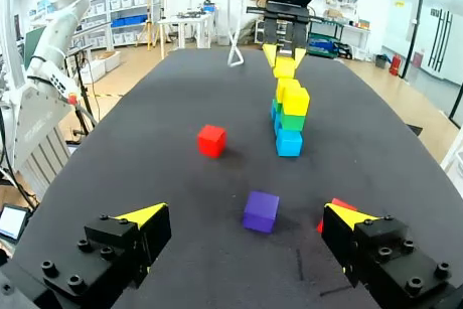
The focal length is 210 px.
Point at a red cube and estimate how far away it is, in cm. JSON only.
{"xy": [210, 137], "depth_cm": 28.0}
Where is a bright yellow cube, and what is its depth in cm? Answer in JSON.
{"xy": [284, 69], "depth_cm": 32.3}
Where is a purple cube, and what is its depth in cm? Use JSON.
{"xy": [260, 214], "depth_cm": 18.9}
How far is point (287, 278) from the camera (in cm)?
16.1
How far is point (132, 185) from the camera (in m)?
0.23
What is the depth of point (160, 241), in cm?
8.8
